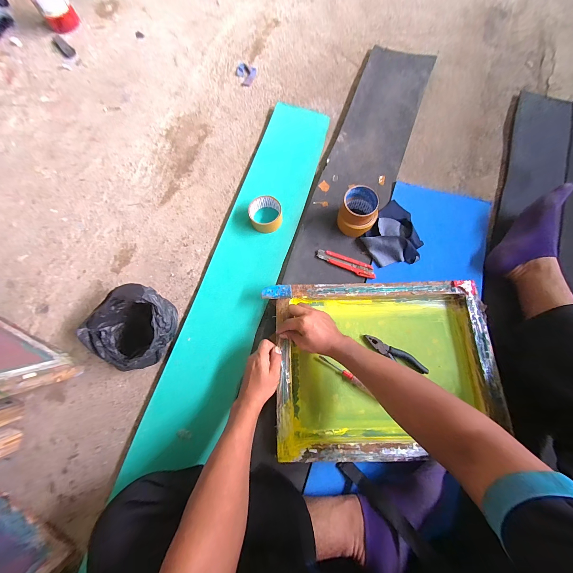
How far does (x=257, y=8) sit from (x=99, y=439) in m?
1.438

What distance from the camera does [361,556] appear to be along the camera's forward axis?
0.418 metres

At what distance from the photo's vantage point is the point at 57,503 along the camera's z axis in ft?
1.681

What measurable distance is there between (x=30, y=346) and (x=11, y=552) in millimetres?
365

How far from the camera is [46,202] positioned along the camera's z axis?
72.6 cm

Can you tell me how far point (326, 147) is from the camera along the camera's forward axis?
737 millimetres

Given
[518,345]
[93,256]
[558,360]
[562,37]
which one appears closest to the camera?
[558,360]

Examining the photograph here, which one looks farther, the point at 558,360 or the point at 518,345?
the point at 518,345

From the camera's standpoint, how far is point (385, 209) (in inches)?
26.80

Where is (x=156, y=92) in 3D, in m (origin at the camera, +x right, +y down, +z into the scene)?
(-0.432, -0.641, 0.836)

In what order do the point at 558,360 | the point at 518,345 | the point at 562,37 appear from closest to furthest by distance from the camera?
the point at 558,360 < the point at 518,345 < the point at 562,37

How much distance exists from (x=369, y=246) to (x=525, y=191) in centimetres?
46.4

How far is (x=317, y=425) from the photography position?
1.746 feet

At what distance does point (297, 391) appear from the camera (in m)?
0.556

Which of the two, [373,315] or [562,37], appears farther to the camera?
[562,37]

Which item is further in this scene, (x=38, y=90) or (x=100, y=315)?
(x=38, y=90)

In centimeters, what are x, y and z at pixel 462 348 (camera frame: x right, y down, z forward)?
(39.9, 14.0, 57.3)

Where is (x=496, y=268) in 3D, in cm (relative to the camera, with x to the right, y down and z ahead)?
(49.8, -4.2, 60.0)

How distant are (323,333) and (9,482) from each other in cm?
71.2

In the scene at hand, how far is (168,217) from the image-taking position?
2.312 feet

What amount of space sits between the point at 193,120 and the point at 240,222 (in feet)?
1.382

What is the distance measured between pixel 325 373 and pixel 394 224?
39.6 centimetres

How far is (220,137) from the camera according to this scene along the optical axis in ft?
2.542
